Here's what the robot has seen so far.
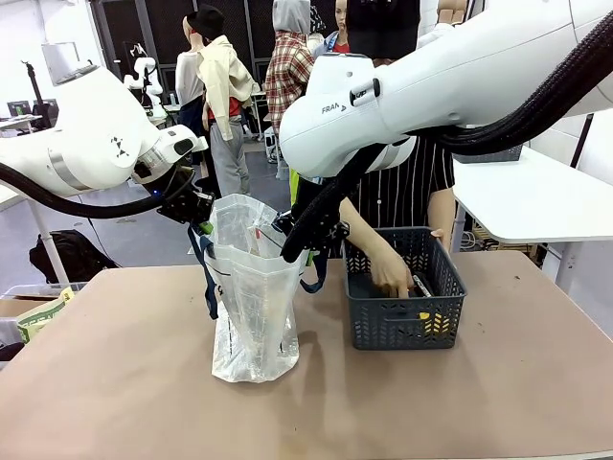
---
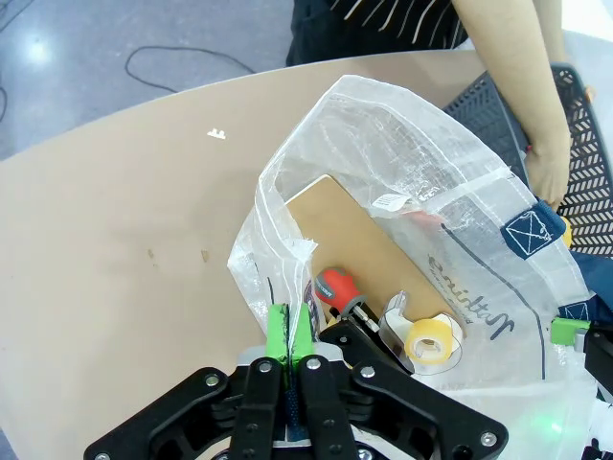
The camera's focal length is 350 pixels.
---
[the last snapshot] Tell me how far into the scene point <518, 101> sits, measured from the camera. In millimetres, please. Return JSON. {"answer_mm": 307}
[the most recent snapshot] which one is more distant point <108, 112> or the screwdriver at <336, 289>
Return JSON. {"answer": "point <108, 112>"}
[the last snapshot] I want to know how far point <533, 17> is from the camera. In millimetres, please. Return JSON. {"answer_mm": 246}
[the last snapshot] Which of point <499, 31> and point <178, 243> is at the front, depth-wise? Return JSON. {"answer": "point <499, 31>"}
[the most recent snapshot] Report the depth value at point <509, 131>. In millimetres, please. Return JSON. {"answer_mm": 314}
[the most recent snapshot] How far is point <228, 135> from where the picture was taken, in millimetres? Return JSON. {"answer_mm": 375}
